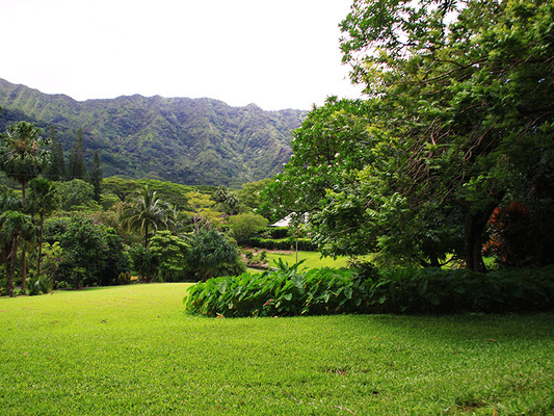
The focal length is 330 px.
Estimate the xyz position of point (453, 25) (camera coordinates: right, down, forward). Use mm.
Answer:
(2949, -3051, 5708)

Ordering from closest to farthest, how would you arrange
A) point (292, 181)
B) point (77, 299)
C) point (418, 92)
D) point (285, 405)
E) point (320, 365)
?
point (285, 405)
point (320, 365)
point (418, 92)
point (292, 181)
point (77, 299)

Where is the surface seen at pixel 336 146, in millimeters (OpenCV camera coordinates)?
(1473, -1546, 8418)

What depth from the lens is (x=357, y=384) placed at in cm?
270

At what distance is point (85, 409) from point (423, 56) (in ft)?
19.0

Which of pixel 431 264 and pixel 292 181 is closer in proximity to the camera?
pixel 292 181

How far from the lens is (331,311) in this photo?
5.34 m

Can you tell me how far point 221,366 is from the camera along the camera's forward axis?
10.1 ft

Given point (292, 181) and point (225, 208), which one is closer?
point (292, 181)

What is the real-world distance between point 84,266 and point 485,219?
2404cm

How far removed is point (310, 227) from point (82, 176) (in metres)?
59.1

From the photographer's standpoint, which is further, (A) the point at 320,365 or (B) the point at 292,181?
(B) the point at 292,181

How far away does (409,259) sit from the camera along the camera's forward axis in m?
5.26

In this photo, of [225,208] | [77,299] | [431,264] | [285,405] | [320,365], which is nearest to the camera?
[285,405]

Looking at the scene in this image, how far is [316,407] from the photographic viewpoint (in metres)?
2.34

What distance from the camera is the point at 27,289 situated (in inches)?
738

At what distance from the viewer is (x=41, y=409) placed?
7.65 ft

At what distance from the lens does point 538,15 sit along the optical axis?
3.61 metres

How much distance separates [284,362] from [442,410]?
1.36 m

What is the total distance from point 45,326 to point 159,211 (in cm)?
2935

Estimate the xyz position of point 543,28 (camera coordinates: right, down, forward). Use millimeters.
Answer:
(2756, -1860, 3575)

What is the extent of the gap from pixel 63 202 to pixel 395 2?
153 feet

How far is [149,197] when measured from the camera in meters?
33.5
